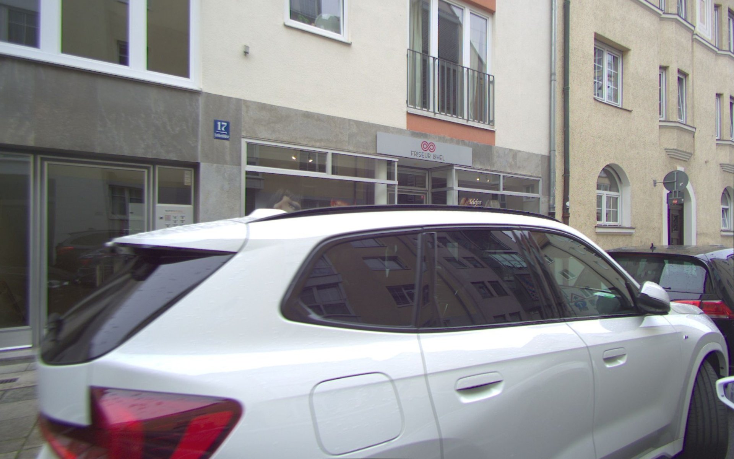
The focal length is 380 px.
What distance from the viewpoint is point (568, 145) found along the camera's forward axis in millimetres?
9142

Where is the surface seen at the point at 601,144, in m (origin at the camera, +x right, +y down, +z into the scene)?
(6.11, -2.21, 9.91)

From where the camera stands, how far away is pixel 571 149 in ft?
30.1

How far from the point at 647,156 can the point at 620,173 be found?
61.6 inches

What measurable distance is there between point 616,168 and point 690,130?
16.0 feet

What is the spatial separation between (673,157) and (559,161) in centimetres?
616

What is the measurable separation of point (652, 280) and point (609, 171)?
10.2 meters

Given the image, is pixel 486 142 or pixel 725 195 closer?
pixel 486 142

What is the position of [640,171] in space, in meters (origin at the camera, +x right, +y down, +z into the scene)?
(7.88, -1.71, 10.97)

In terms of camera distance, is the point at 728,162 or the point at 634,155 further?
the point at 728,162

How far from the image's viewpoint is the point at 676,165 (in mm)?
12122

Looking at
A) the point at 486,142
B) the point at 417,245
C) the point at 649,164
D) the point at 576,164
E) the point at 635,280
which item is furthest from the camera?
the point at 649,164

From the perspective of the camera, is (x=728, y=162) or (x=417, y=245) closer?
(x=417, y=245)

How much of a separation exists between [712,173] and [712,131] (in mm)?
1585

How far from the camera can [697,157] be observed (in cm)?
1306

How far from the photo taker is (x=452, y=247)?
1.60 m

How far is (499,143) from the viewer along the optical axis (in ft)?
25.9

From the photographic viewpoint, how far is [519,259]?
5.45ft

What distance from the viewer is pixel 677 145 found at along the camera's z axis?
38.9 ft

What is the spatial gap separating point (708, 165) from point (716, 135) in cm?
137

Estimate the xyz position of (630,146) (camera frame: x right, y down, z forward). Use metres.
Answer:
(7.43, -2.35, 10.73)

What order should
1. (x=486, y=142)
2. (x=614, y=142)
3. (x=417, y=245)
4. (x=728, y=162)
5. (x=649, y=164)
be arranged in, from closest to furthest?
(x=417, y=245) < (x=486, y=142) < (x=614, y=142) < (x=649, y=164) < (x=728, y=162)

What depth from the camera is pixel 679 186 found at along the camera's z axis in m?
12.5
